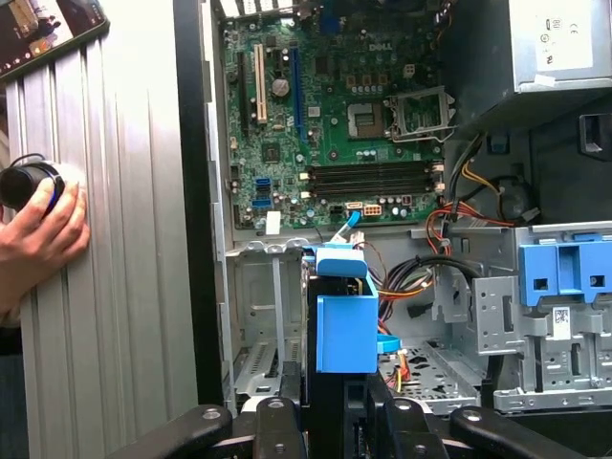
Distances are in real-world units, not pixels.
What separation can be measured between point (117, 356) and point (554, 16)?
557mm

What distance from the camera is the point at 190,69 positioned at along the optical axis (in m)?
0.277

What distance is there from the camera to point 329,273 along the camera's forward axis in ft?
0.404

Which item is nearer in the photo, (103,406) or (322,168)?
(322,168)

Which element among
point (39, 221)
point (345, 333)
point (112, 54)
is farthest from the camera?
point (112, 54)

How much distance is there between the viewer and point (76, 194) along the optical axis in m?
0.442

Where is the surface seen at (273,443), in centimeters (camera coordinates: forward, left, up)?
(8.7, 0.8, -4.8)

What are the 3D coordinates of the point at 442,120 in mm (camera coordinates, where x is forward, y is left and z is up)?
(410, -149, 124)

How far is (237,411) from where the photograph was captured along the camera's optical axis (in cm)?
28.9

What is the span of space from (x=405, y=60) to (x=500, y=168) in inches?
6.58

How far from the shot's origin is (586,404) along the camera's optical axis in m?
0.285

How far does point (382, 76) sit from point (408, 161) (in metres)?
0.101

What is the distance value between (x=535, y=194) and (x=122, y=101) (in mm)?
501

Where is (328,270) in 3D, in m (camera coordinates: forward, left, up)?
(0.122, -0.007, -0.011)

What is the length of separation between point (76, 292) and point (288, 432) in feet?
1.499

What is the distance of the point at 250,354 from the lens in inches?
15.76

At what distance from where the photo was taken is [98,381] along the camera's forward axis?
0.458 metres

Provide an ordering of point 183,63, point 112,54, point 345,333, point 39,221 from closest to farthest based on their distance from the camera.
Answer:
point 345,333 → point 183,63 → point 39,221 → point 112,54

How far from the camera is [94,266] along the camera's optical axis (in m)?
0.457

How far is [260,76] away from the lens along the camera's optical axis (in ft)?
1.394

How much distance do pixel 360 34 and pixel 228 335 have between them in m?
0.357

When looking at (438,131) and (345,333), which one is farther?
(438,131)

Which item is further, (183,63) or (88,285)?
(88,285)
